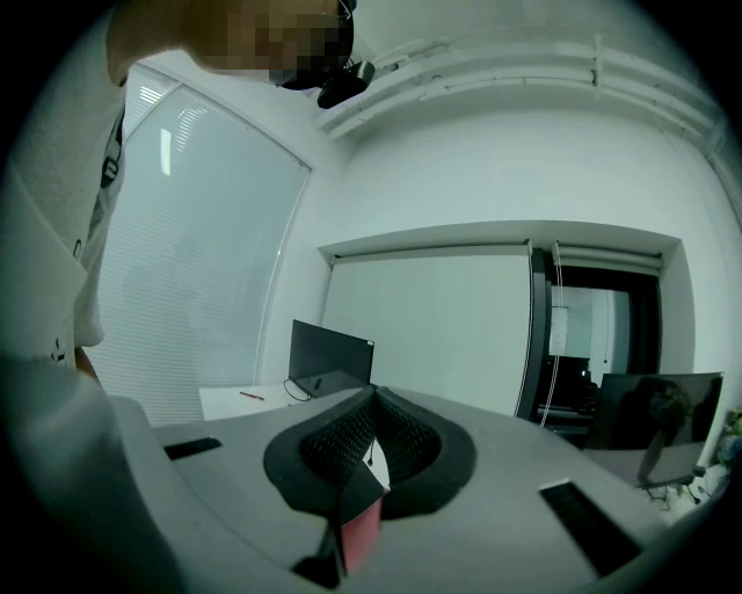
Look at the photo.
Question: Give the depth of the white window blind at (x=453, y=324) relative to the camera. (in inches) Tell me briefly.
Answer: The white window blind at (x=453, y=324) has a depth from the camera of 32.5 inches.

